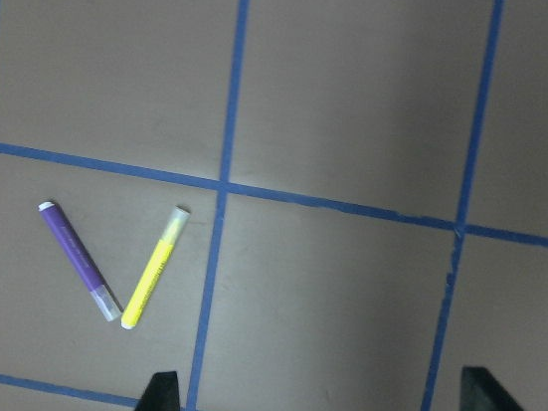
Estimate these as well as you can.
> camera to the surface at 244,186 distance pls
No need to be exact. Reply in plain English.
About 46 centimetres.
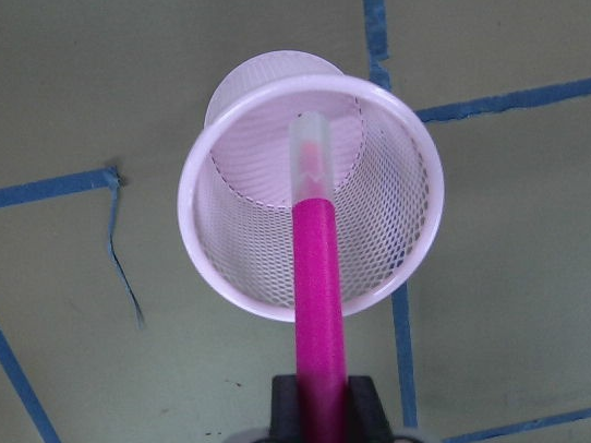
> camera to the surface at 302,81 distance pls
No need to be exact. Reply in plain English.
About 15 centimetres.
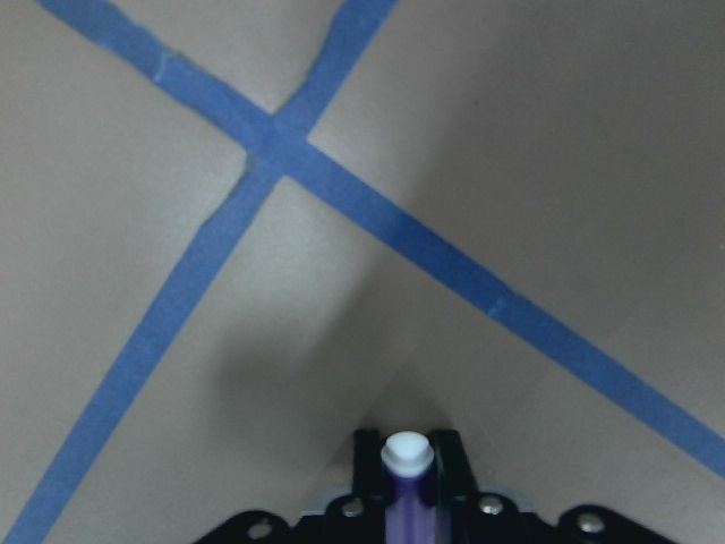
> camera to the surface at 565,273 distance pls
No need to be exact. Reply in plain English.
About 14 centimetres.
